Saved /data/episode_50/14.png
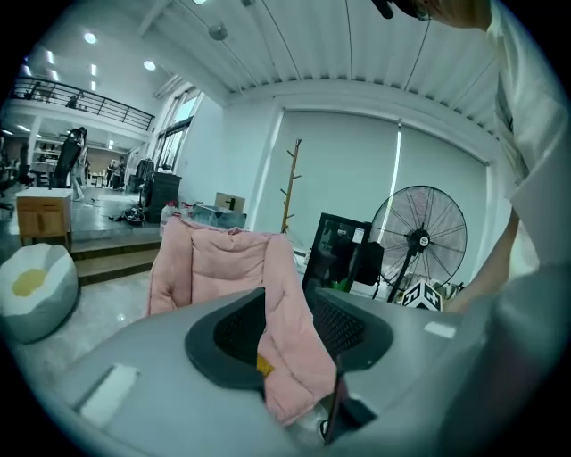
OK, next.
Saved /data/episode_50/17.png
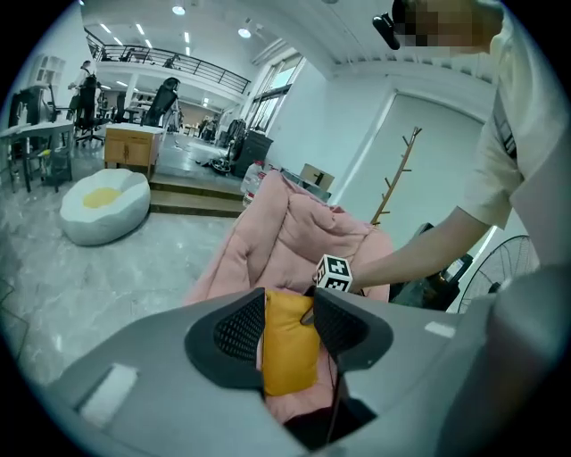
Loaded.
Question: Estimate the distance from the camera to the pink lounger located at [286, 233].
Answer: 1.7 feet.

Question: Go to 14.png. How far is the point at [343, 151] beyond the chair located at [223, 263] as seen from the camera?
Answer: 3.3 feet.

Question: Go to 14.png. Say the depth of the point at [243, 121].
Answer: 6.0 feet.

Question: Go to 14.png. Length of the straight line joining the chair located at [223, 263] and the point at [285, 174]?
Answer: 5.2 feet.

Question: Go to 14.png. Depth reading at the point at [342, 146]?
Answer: 5.2 feet.

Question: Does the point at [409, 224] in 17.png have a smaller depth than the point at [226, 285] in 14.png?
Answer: Nope.

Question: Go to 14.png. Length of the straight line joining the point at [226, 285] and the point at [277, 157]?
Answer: 6.1 feet.

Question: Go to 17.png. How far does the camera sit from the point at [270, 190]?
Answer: 1.5 feet.

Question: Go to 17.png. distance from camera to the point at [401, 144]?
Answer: 3.8 feet.

